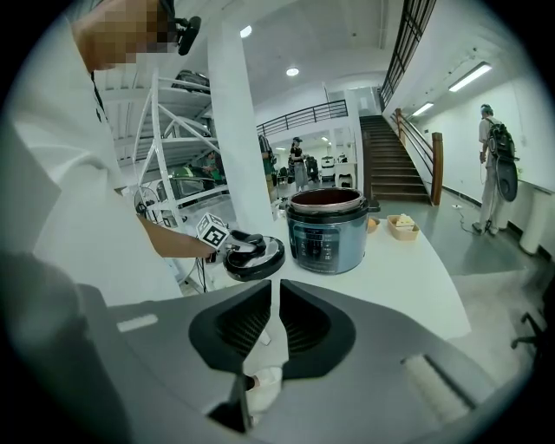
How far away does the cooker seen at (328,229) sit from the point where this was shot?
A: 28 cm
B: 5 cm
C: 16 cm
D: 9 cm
A: 28 cm
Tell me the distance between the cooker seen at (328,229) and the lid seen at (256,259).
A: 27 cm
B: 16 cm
A: 27 cm
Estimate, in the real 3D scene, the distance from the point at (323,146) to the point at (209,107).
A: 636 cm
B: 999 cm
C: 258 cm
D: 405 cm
A: 636 cm
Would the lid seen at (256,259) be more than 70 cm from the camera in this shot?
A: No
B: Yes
A: No
